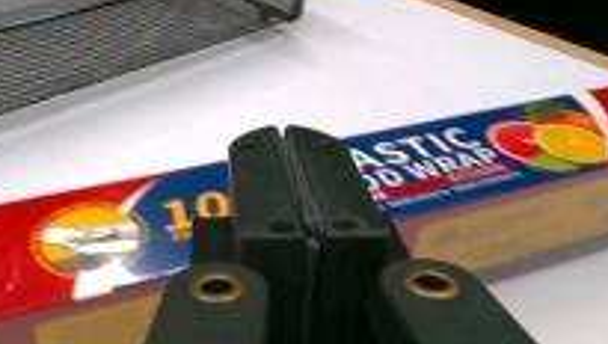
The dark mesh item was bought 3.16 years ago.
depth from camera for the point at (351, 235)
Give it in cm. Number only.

7.8

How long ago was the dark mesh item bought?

It was bought 3.16 years ago.

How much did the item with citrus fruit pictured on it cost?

I can't tell its price from the photo.

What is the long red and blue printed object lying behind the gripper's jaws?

Box

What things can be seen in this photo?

A box of plastic food wrap, a dark mesh item and a black gripper can be seen, with a white surface beneath.

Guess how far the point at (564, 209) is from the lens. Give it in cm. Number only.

26.9

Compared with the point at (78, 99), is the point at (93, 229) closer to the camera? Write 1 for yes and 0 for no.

1

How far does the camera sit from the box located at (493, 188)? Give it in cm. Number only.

24.3

